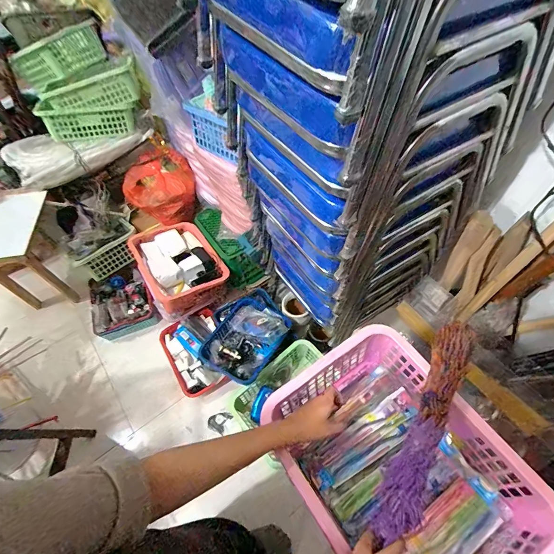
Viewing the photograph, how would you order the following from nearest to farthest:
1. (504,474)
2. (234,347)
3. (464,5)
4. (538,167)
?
(464,5)
(504,474)
(538,167)
(234,347)

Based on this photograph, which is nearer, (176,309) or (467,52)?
(467,52)

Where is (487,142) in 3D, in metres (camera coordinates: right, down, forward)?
(0.408, -0.261, 0.638)

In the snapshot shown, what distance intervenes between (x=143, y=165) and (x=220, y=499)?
1.52 metres

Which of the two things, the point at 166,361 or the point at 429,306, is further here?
the point at 166,361

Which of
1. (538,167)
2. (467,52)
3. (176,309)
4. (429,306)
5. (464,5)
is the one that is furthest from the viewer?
(176,309)

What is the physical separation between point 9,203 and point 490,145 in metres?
1.90

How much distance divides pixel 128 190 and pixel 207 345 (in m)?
0.90

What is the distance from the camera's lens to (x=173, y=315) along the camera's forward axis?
4.910ft

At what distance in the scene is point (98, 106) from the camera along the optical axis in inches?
58.73

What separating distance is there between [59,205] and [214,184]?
77.1 centimetres

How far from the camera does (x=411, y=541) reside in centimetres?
54.6

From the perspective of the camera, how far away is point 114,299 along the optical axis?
5.180 feet

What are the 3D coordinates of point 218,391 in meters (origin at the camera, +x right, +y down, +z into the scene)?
(-0.255, 0.501, 1.454)

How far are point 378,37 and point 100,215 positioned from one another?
1704 mm

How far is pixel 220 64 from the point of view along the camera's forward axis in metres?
0.65

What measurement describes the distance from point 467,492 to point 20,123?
8.426 ft

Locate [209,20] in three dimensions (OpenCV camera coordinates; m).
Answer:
(-0.118, -0.447, 0.575)

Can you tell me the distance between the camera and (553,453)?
3.318ft

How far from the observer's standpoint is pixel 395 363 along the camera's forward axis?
656 mm

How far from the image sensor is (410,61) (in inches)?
14.23

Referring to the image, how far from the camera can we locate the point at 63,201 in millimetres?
1607
